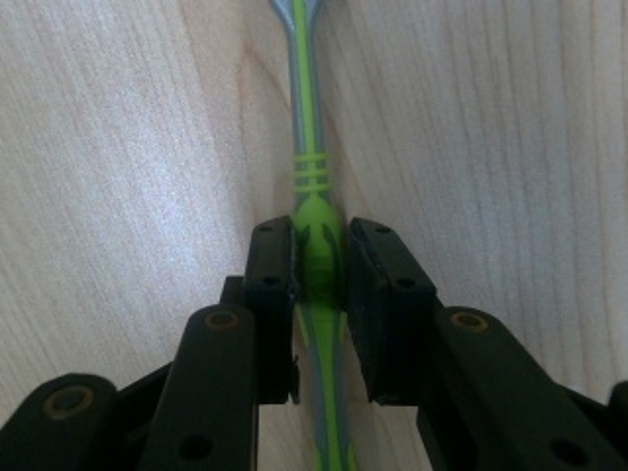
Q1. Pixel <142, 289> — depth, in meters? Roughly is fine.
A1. Roughly 0.11 m.

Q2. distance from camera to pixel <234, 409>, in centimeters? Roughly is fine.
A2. Roughly 5 cm.

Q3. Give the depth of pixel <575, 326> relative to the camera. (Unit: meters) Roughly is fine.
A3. Roughly 0.12 m.

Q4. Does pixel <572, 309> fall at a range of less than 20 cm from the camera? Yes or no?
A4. Yes.

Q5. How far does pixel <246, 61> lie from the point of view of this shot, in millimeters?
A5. Roughly 99 mm.

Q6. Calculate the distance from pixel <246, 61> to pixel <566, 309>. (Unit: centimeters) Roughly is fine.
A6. Roughly 11 cm.

